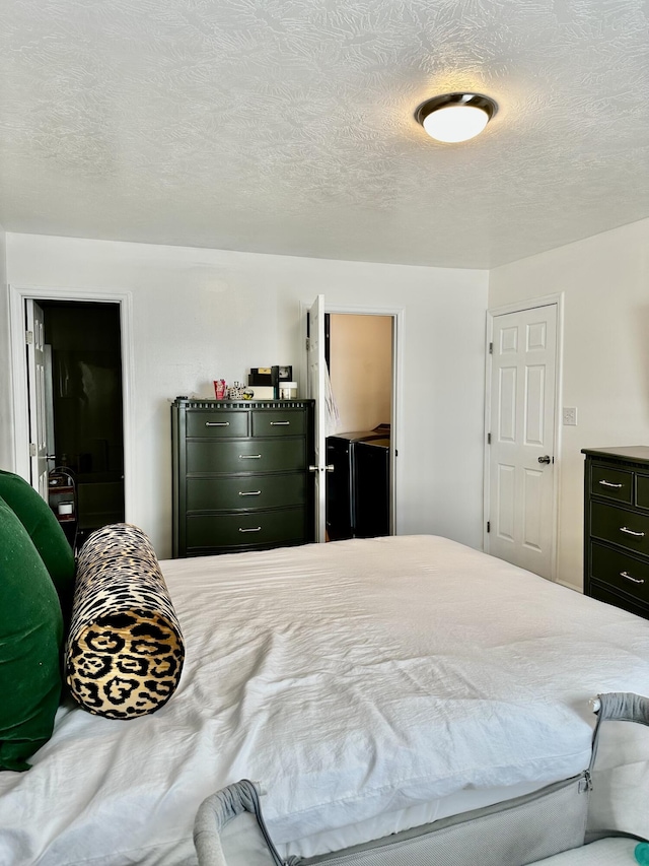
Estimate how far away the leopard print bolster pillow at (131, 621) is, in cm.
114.3
